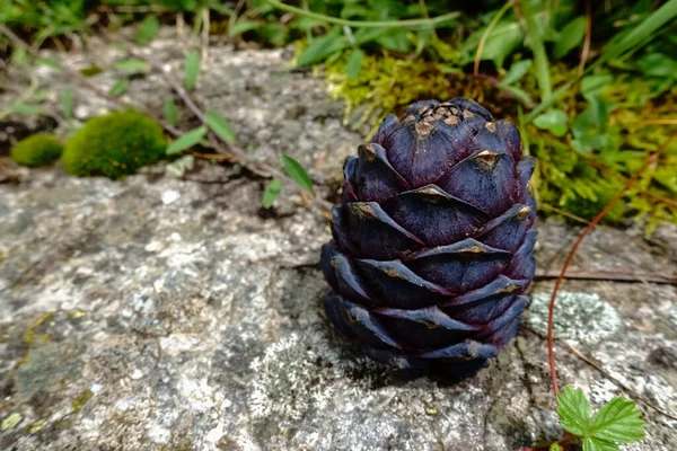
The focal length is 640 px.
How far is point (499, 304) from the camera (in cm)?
17.0
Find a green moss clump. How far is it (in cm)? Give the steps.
Pixel: (114, 146)
Endpoints: (61, 159), (163, 134)
Apparent size = √((163 − 61)² + (159 − 134)²) = 105 px
Real size ≈ 4.0 cm
Distance from the camera = focal length × real size ÷ apparent size = 640 × 4.0 ÷ 105 = 24.4 cm
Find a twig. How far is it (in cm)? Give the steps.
Pixel: (608, 276)
Endpoints: (536, 273), (676, 280)
Apparent size = √((676 − 536)² + (280 − 273)²) = 140 px
Real size ≈ 4.5 cm
Distance from the camera = focal length × real size ÷ apparent size = 640 × 4.5 ÷ 140 = 20.6 cm
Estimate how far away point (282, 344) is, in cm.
19.0
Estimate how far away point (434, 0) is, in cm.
26.9
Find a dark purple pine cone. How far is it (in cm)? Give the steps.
Pixel: (432, 240)
Endpoints: (412, 367), (457, 98)
Apparent size = √((457 − 412)² + (367 − 98)²) = 273 px
Real size ≈ 7.1 cm
Distance from the camera = focal length × real size ÷ apparent size = 640 × 7.1 ÷ 273 = 16.6 cm
